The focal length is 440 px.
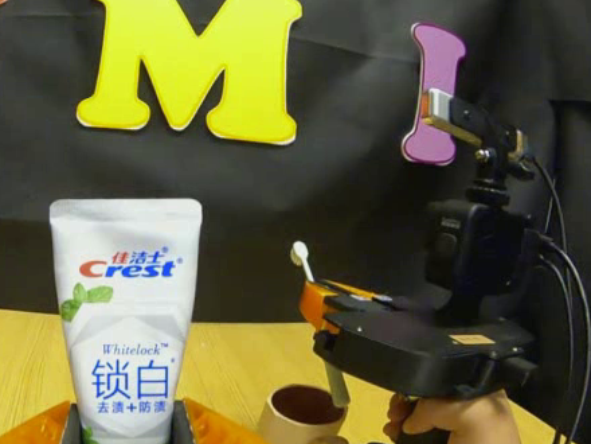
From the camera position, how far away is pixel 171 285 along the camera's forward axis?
0.109m

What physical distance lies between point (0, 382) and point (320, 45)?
0.722 meters

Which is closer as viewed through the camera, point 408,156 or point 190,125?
point 190,125

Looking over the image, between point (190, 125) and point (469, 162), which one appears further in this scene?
point (469, 162)

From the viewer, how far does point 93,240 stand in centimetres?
9.9

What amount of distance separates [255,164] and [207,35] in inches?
9.39

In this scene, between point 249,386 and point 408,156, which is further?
point 408,156

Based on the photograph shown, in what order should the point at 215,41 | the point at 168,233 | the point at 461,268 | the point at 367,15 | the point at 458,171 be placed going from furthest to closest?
1. the point at 458,171
2. the point at 367,15
3. the point at 215,41
4. the point at 461,268
5. the point at 168,233

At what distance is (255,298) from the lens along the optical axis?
0.693 meters

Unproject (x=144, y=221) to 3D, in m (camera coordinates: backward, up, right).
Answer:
(-0.105, 0.000, -0.038)

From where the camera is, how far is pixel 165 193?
1.983ft

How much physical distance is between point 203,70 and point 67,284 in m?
0.577

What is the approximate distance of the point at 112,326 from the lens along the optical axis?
0.339 ft

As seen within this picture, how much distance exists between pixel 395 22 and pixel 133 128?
532mm

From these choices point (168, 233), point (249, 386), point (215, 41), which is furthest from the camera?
point (215, 41)

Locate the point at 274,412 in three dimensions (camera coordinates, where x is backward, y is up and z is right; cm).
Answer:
(-32.0, -17.2, -0.6)

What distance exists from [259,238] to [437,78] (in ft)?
1.569

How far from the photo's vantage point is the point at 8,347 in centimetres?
43.0

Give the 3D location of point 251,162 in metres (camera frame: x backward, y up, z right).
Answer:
(-0.652, 0.103, -0.064)

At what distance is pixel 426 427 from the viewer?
217 mm

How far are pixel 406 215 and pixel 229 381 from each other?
46.0cm

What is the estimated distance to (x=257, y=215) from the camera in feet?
2.185

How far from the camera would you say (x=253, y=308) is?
0.695 metres
